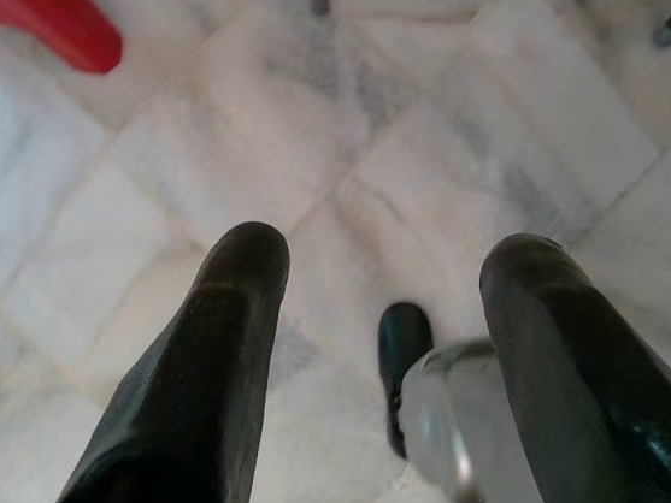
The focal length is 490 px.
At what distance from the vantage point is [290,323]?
65.6 cm

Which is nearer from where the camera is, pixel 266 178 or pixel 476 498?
pixel 476 498

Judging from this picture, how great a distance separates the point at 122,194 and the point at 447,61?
48.8 centimetres

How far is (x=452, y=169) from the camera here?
657mm

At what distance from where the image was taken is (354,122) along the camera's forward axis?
0.667 metres

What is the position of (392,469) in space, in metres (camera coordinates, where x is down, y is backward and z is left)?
(0.283, -0.636, -0.073)

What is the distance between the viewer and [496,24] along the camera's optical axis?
0.664 m

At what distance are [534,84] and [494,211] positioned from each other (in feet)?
0.611

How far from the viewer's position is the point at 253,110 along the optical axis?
67.4cm

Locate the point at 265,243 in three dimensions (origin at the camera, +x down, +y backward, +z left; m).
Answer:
(-0.002, -0.098, 0.014)

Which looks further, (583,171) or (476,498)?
(583,171)

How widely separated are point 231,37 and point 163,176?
219 mm

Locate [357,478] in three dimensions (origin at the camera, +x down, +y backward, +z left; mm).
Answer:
(294, -638, -28)

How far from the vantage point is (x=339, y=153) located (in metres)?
0.666

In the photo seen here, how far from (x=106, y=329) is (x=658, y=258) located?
74.9 cm

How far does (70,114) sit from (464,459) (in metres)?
0.694

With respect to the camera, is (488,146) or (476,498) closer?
(476,498)

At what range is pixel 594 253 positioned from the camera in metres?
0.642

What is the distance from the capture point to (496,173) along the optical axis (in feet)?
2.144

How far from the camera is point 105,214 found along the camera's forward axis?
0.677m

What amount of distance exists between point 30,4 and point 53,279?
0.347 meters
